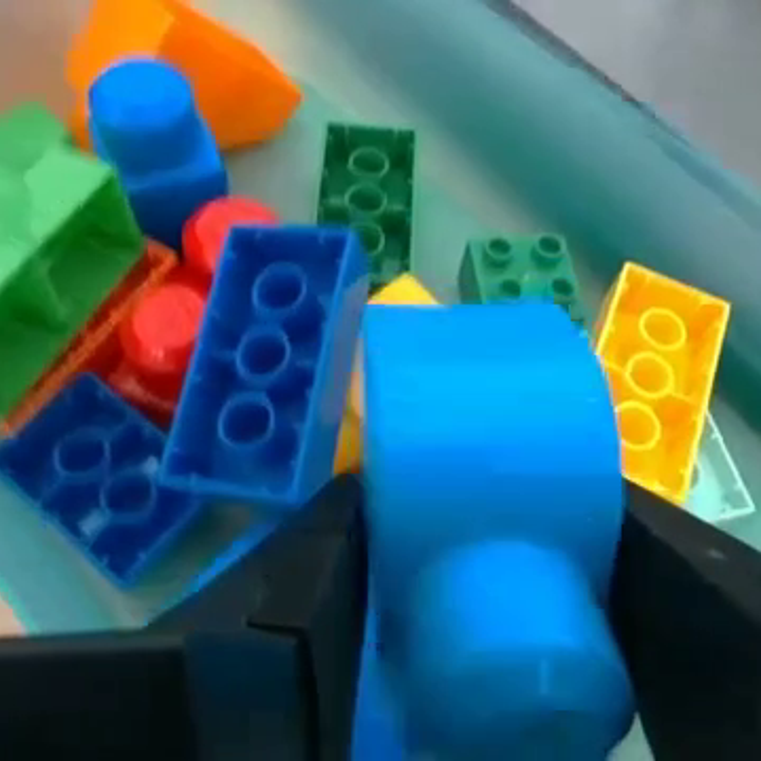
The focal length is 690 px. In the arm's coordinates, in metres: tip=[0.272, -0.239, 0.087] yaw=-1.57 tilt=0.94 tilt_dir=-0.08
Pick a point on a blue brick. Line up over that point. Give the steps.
Blue brick: pixel (487, 497)
Spot straight below the gripper: (488, 502)
Gap right in the picture ≈ -0.005 m
Gap up in the picture ≈ -0.010 m
Picture right, in the arm's axes = (cos(yaw), sin(yaw)) = (cos(-1.57), sin(-1.57)) = (0.001, -1.000)
Picture up, in the arm's axes = (-sin(yaw), cos(yaw)) = (1.000, 0.001)
Move = gap right · picture right + gap up · picture up = -0.005 · (0.001, -1.000) + (-0.010) · (1.000, 0.001) = (-0.010, 0.005) m
Goal = tip + move = (0.272, -0.239) + (-0.010, 0.005) = (0.262, -0.234) m
Length of the move = √((-0.010)² + 0.005²) = 0.011 m
Lined up already (within 0.02 m)? 0.011 < 0.02, so yes
